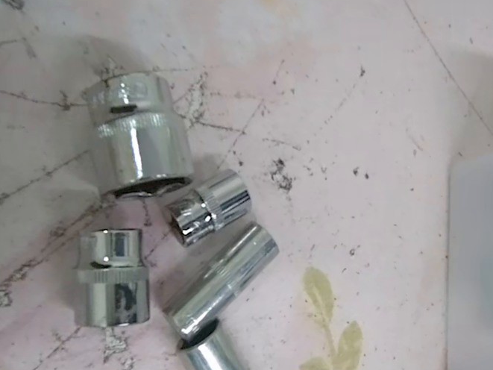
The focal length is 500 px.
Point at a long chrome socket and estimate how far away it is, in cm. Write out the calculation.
Pixel: (242, 259)
Opposite edges: (175, 328), (268, 231)
Size in the image = sqrt((268 - 175)^2 + (328 - 231)^2) = 134 px
Real size ≈ 4.8 cm
Distance from the camera = focal length * real size / size in the image = 500 * 4.8 / 134 = 17.9 cm
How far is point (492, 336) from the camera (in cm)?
23.2
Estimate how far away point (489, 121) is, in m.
0.275
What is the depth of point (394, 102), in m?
0.241
